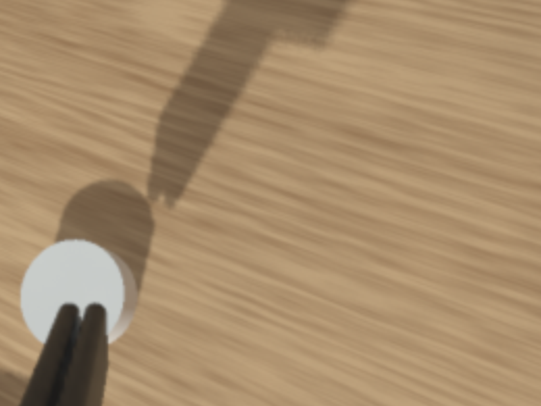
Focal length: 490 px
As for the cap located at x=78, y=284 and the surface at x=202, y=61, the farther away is the surface at x=202, y=61.
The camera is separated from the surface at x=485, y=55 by 165 millimetres.
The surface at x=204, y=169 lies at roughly 156 millimetres from the camera.
